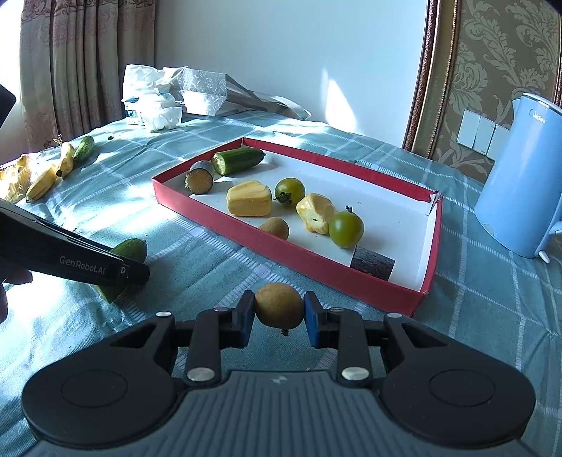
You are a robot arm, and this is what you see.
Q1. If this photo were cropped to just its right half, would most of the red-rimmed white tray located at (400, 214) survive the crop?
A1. Yes.

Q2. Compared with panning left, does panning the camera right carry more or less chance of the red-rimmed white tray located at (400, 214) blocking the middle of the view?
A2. More.

